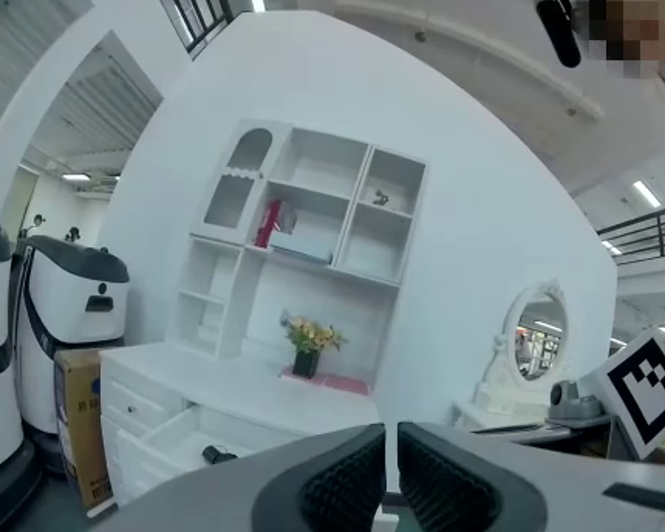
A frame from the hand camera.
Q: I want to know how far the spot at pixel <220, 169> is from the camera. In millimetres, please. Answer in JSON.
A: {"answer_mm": 1121}
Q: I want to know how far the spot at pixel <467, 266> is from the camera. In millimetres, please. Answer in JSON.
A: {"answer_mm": 1187}
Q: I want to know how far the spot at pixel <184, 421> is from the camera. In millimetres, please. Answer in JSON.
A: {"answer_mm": 542}
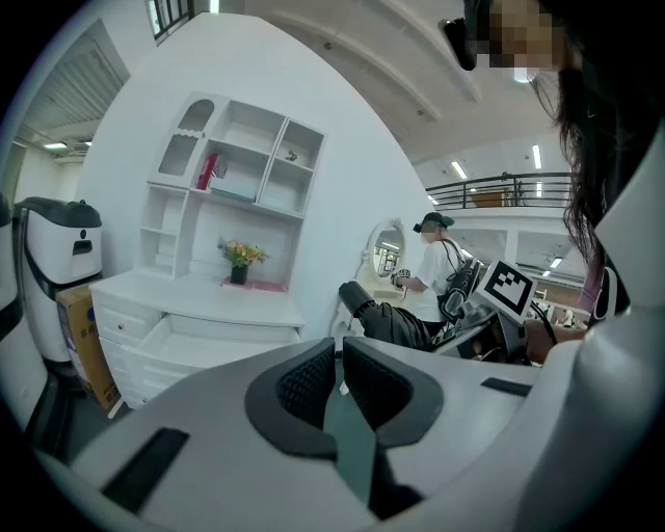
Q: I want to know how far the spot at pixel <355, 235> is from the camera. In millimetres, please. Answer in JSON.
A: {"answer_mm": 1444}
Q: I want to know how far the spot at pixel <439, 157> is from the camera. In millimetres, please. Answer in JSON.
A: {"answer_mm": 3849}
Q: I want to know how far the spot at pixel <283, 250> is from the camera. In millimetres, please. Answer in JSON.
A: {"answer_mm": 1153}
